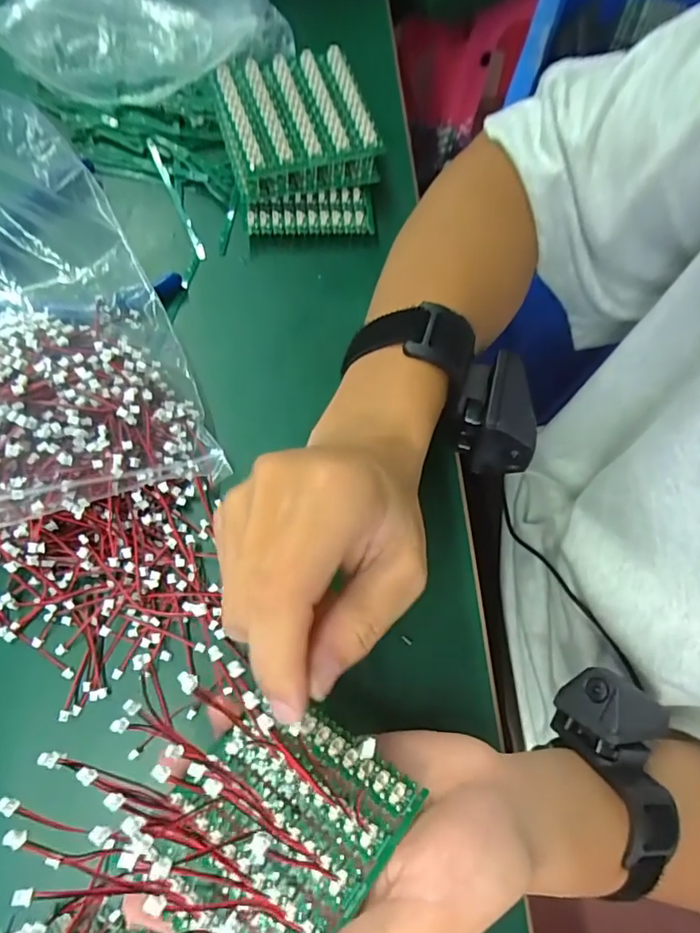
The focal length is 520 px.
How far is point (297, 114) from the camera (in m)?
0.311
